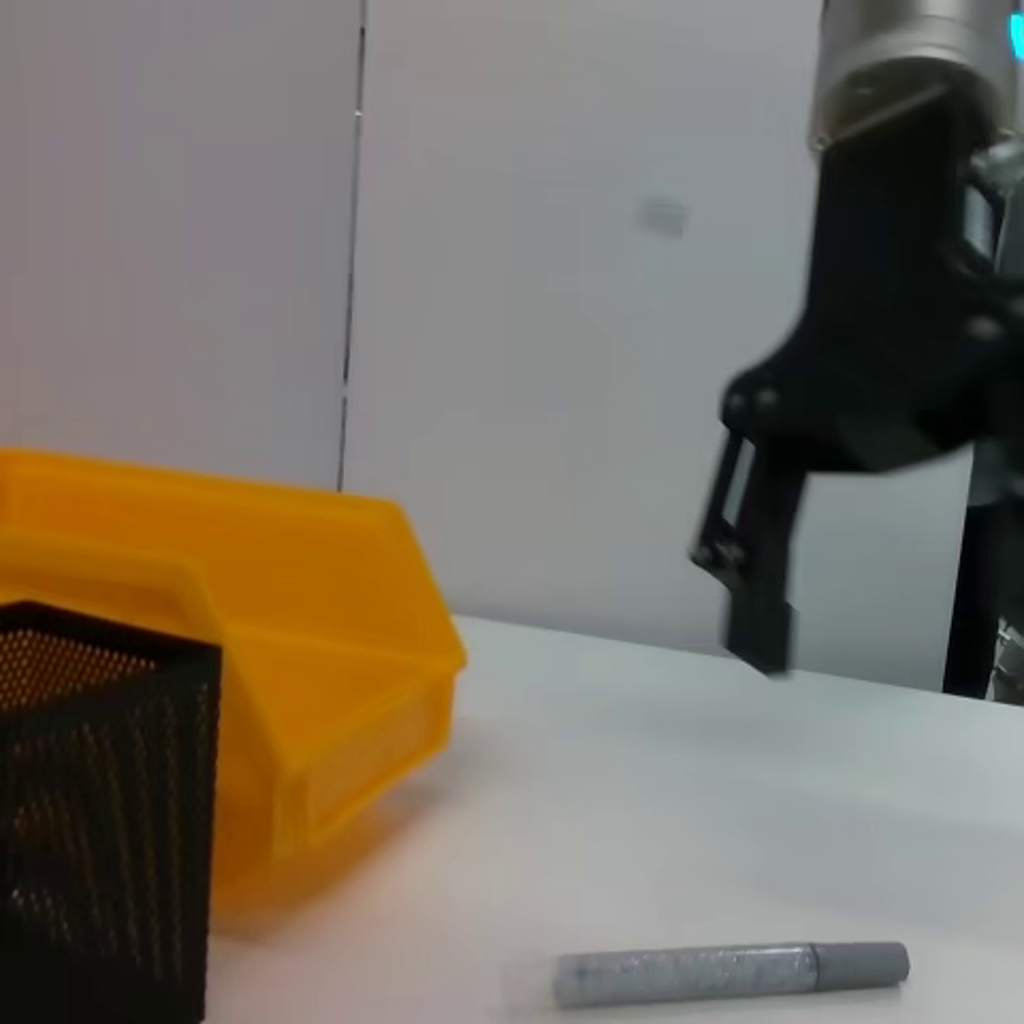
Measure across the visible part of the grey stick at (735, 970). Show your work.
True span ≈ 11.6 cm
Edge pixels: (554, 983), (908, 959)
Apparent span = √((908 - 554)² + (983 - 959)²) = 355 px
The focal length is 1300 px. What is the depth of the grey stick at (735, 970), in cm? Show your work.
Depth = focal length × true span / apparent span = 1300 × 11.6 / 355 = 42.5 cm
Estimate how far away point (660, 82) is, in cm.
77.9
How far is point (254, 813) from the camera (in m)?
0.400
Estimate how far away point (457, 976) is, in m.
0.403
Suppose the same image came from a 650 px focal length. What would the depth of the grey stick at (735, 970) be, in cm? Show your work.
Depth = focal length × true span / apparent span = 650 × 11.6 / 355 = 21.2 cm
